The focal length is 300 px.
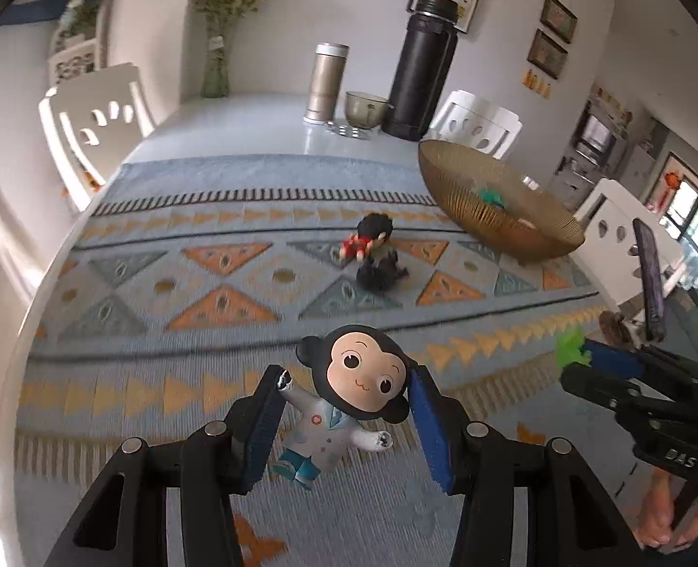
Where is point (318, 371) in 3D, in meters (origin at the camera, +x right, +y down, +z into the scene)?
(-0.011, 0.032, 0.104)

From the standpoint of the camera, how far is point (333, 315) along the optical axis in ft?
0.712

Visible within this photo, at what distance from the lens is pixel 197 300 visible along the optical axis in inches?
7.79

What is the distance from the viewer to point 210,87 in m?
0.696

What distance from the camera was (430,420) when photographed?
8.3cm

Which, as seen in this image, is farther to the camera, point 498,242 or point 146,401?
point 498,242

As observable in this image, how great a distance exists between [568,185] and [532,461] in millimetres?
4650

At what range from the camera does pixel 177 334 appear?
0.573ft

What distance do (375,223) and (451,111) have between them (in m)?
0.904

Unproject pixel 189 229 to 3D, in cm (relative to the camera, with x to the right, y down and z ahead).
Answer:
(-15.3, -5.4, 25.2)

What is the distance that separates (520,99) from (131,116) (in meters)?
1.509

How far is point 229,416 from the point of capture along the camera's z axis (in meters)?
0.080

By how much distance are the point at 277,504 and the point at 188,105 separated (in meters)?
0.882

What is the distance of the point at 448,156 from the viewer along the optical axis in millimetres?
423

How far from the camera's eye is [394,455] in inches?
5.91

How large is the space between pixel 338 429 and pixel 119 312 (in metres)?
0.186

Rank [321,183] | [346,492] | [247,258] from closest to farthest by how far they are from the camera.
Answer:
1. [346,492]
2. [247,258]
3. [321,183]

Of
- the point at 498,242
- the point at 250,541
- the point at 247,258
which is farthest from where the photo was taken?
the point at 498,242

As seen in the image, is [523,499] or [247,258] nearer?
[523,499]

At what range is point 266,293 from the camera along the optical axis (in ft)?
0.717

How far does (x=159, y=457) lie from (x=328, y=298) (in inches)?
6.88

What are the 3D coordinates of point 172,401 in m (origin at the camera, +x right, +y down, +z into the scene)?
(-0.104, 0.069, 0.142)
